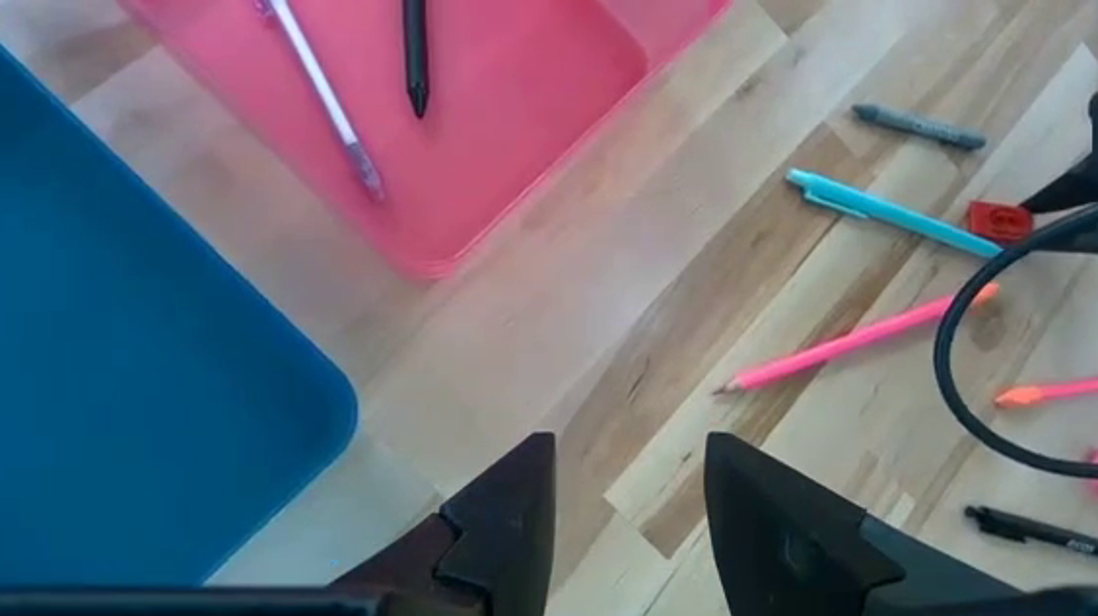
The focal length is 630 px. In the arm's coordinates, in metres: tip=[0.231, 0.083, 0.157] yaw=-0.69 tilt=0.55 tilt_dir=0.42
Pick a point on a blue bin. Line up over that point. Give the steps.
Blue bin: pixel (115, 370)
Spot straight below the gripper: (503, 452)
Gap right in the image: about -0.152 m
Gap up in the image: about 0.033 m
Image right, in the arm's axes = (cos(yaw), sin(yaw)) = (cos(-0.69), sin(-0.69)) = (0.771, -0.637)
Image up, in the arm's axes = (-sin(yaw), cos(yaw)) = (0.637, 0.771)
Move = gap right * image right + gap up * image up = -0.152 * (0.771, -0.637) + 0.033 * (0.637, 0.771) = (-0.096, 0.122) m
Target = tip + move = (0.231, 0.083) + (-0.096, 0.122) = (0.135, 0.205) m
Distance to move = sqrt((-0.096)^2 + 0.122^2) = 0.155 m
Already lined up (within 0.02 m)? 0.155 >= 0.02, so no
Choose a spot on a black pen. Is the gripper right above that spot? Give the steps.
Black pen: pixel (1056, 541)
Spot straight below the gripper: (503, 452)
Gap right in the image: about 0.308 m
Gap up in the image: about -0.053 m
Image right, in the arm's axes = (cos(yaw), sin(yaw)) = (cos(-0.69), sin(-0.69)) = (0.771, -0.637)
Image up, in the arm's axes = (-sin(yaw), cos(yaw)) = (0.637, 0.771)
Move = gap right * image right + gap up * image up = 0.308 * (0.771, -0.637) + (-0.053) * (0.637, 0.771) = (0.204, -0.237) m
Target = tip + move = (0.231, 0.083) + (0.204, -0.237) = (0.435, -0.154) m
Distance to move = sqrt(0.204^2 + (-0.237)^2) = 0.313 m
Lined up (within 0.02 m)? 0.313 >= 0.02, so no
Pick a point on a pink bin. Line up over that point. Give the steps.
Pink bin: pixel (521, 144)
Spot straight below the gripper: (503, 452)
Gap right in the image: about 0.006 m
Gap up in the image: about 0.142 m
Image right, in the arm's axes = (cos(yaw), sin(yaw)) = (cos(-0.69), sin(-0.69)) = (0.771, -0.637)
Image up, in the arm's axes = (-sin(yaw), cos(yaw)) = (0.637, 0.771)
Move = gap right * image right + gap up * image up = 0.006 * (0.771, -0.637) + 0.142 * (0.637, 0.771) = (0.095, 0.106) m
Target = tip + move = (0.231, 0.083) + (0.095, 0.106) = (0.326, 0.189) m
Distance to move = sqrt(0.095^2 + 0.106^2) = 0.142 m
Already lined up (within 0.02 m)? 0.142 >= 0.02, so no
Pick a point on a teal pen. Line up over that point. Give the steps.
Teal pen: pixel (887, 210)
Spot straight below the gripper: (503, 452)
Gap right in the image: about 0.204 m
Gap up in the image: about 0.127 m
Image right, in the arm's axes = (cos(yaw), sin(yaw)) = (cos(-0.69), sin(-0.69)) = (0.771, -0.637)
Image up, in the arm's axes = (-sin(yaw), cos(yaw)) = (0.637, 0.771)
Move = gap right * image right + gap up * image up = 0.204 * (0.771, -0.637) + 0.127 * (0.637, 0.771) = (0.238, -0.032) m
Target = tip + move = (0.231, 0.083) + (0.238, -0.032) = (0.469, 0.051) m
Distance to move = sqrt(0.238^2 + (-0.032)^2) = 0.240 m
Already lined up (within 0.02 m)? 0.240 >= 0.02, so no
